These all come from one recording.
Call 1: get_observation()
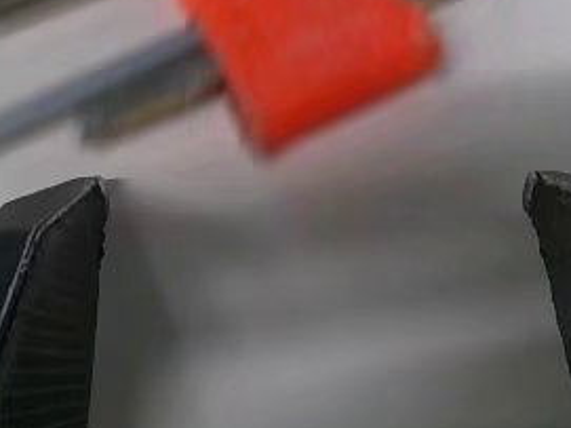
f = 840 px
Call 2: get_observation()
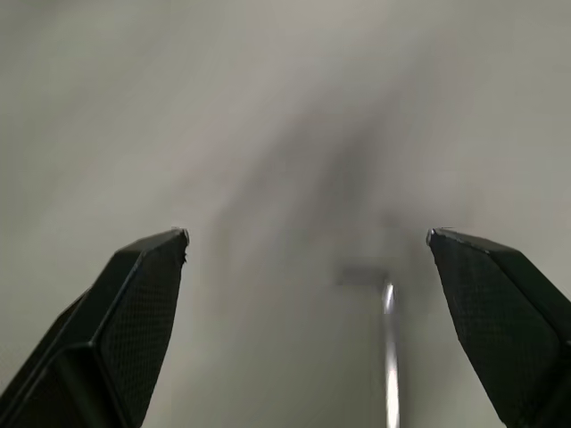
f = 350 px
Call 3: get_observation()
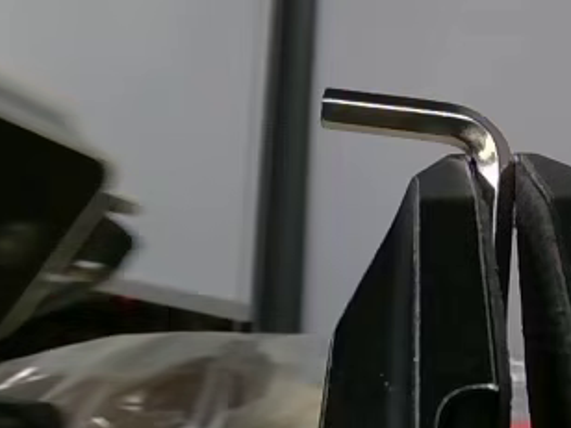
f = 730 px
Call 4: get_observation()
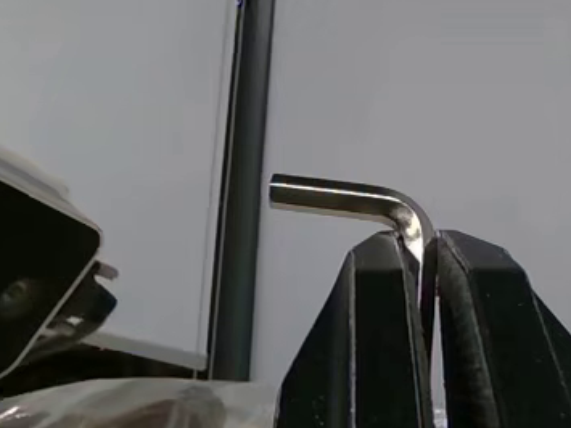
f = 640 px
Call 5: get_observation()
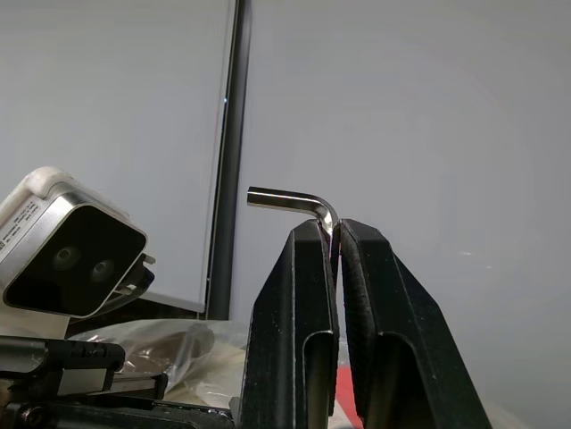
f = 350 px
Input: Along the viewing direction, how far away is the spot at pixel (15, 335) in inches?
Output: 4.5 in
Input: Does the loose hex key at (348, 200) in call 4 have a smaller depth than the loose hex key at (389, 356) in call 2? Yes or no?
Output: yes
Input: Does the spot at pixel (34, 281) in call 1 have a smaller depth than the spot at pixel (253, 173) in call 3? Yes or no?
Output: yes
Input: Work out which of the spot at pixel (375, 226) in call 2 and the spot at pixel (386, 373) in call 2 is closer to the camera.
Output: the spot at pixel (386, 373) in call 2
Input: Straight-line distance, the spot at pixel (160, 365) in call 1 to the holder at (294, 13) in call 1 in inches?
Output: 1.9 in
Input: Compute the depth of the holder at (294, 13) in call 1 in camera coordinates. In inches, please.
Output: 4.4 in
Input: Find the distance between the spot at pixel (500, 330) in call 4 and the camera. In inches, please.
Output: 2.7 in
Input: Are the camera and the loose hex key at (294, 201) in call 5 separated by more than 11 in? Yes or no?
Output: no
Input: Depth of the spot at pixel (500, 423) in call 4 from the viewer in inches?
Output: 2.3 in
